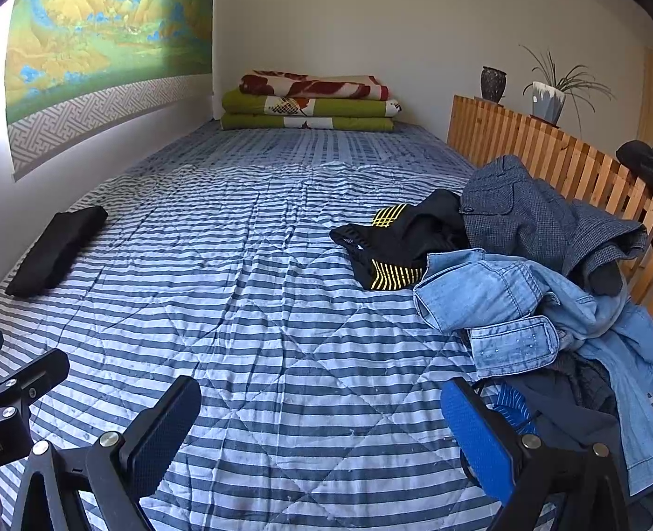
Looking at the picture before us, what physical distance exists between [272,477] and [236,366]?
127 millimetres

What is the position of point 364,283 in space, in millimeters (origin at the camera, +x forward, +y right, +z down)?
(386, 51, 24)

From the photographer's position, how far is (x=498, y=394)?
0.244m

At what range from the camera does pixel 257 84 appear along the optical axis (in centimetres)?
120.1

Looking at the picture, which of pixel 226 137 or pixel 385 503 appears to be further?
pixel 226 137

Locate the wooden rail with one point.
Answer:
(552, 158)

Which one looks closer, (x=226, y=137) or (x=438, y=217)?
(x=438, y=217)

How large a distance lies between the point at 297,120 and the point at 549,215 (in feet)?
4.186

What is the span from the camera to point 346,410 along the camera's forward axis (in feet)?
0.821

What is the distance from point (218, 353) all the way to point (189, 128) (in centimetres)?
155.6

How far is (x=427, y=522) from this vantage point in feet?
0.509

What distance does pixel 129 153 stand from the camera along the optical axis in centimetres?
87.3

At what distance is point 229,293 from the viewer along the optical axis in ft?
1.246

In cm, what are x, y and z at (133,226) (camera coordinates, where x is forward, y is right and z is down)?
(54.2, -43.7, -10.0)

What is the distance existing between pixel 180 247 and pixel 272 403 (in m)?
0.352

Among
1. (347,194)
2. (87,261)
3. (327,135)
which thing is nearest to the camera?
(87,261)

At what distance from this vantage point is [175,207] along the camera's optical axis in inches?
23.86

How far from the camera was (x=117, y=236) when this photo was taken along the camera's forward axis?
51.2 centimetres
